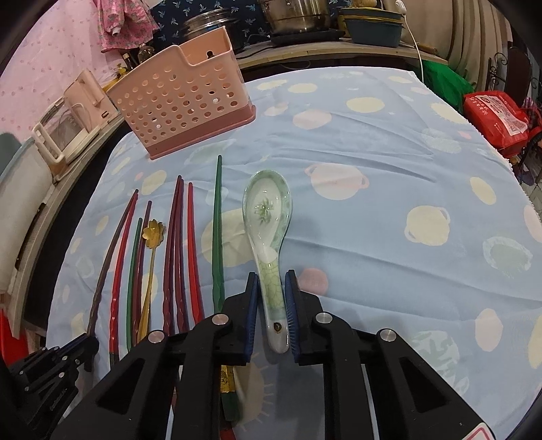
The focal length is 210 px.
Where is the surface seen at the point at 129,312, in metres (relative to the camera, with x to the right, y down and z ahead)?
(-0.123, 0.073, 0.139)

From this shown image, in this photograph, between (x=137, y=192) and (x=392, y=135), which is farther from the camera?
(x=137, y=192)

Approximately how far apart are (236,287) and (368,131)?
0.639 ft

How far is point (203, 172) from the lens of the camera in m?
0.22

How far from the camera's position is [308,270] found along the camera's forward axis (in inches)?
5.00

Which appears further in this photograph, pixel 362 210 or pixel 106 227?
pixel 106 227

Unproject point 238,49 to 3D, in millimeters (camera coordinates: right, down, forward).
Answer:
(-152, -790, 672)

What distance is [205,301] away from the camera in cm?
13.3

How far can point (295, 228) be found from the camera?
146mm

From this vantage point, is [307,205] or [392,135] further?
[392,135]

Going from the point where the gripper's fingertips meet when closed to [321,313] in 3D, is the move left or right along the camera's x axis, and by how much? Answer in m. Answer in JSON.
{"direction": "right", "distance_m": 0.019}

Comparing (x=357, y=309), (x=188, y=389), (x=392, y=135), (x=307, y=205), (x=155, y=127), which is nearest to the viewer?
(x=188, y=389)

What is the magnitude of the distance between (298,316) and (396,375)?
0.05m

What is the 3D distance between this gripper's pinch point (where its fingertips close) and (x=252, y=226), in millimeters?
41

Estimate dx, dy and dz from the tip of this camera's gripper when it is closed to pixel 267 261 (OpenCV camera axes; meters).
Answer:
(-0.004, -0.016, 0.000)

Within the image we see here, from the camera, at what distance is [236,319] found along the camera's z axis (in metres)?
0.08

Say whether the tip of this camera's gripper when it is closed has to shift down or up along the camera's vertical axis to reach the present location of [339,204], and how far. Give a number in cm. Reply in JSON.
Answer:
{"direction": "up", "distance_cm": 5.3}

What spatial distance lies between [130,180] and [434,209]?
38.2cm

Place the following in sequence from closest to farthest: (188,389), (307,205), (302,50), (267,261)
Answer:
(188,389), (267,261), (307,205), (302,50)

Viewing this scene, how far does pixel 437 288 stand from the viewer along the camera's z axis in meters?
0.10

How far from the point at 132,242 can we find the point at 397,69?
0.60 meters

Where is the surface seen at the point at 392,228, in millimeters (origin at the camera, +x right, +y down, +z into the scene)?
(81, 1, 126)

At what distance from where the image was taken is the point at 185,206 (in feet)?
0.64

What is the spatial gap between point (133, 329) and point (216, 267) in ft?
0.31

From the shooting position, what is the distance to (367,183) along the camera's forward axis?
5.97 inches

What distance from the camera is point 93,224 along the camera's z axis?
0.25 metres

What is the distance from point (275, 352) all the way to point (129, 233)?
201 millimetres
